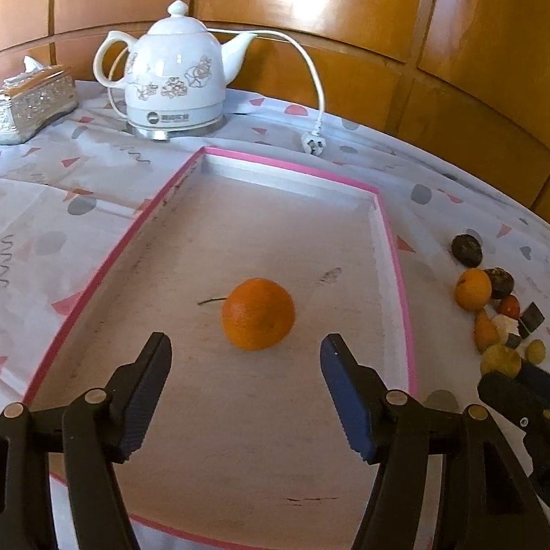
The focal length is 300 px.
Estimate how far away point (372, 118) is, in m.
0.437
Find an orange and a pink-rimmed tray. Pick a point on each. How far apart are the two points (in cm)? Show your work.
Orange: pixel (259, 311), depth ≈ 14.9 cm
Pink-rimmed tray: pixel (246, 459), depth ≈ 12.3 cm
Offset in the image plane ≈ 7.4 cm
Depth offset = 14.9 − 12.3 = 2.6 cm
Distance = √(offset in the image plane² + depth offset²) = √(7.4² + 2.6²) = 7.8 cm
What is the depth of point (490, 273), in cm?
23.2
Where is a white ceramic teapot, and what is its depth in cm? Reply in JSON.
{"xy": [178, 71], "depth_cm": 30.8}
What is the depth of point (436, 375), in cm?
16.8
